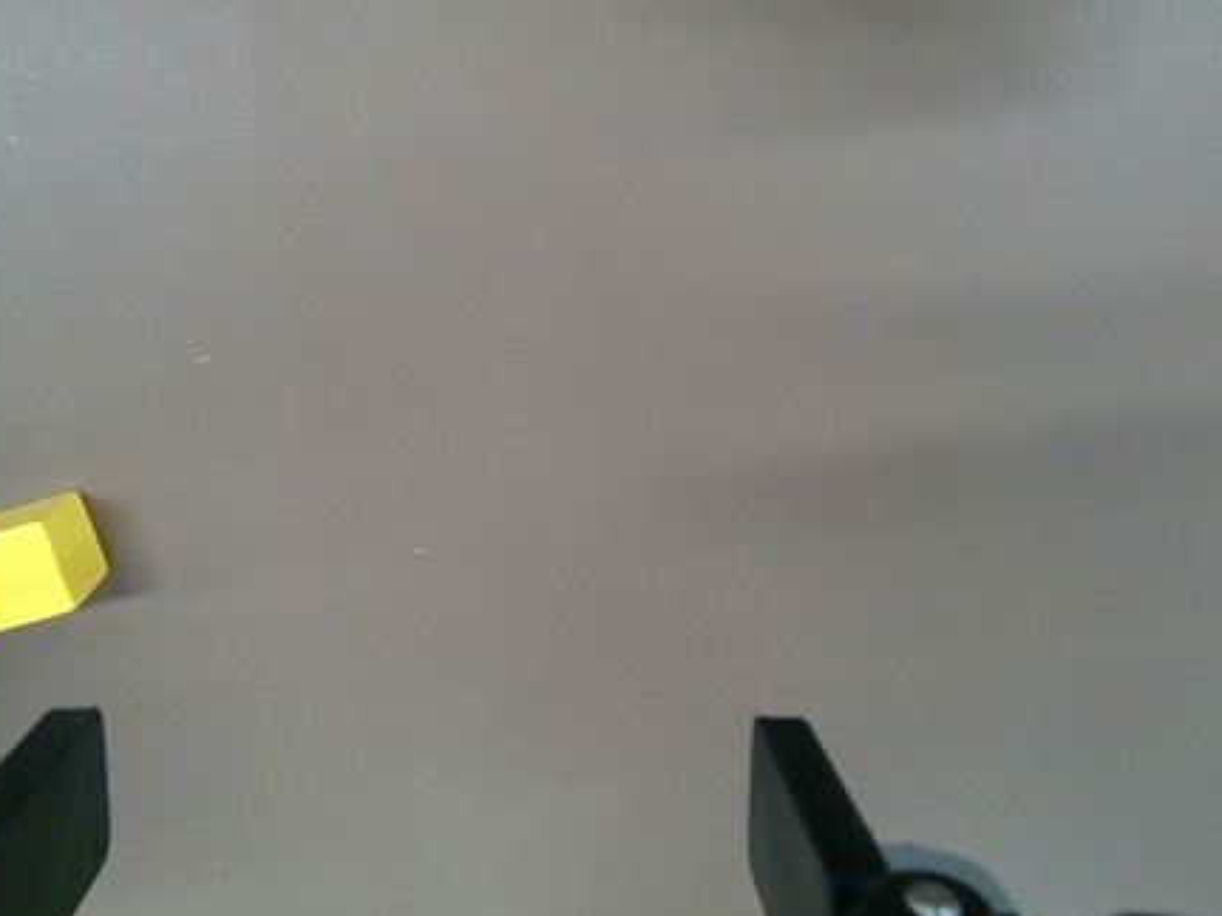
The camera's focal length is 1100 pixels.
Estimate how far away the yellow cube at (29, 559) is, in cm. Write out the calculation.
True size ≈ 5.9 cm
Endpoints: (10, 508), (51, 617)
Size in pixels = √((51 − 10)² + (617 − 508)²) = 116 px
Distance = focal length × true size ÷ size in pixels = 1100 × 5.9 ÷ 116 = 55.9 cm
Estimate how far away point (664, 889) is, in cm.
62.7
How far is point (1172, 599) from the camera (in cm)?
59.0
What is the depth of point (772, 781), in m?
0.14
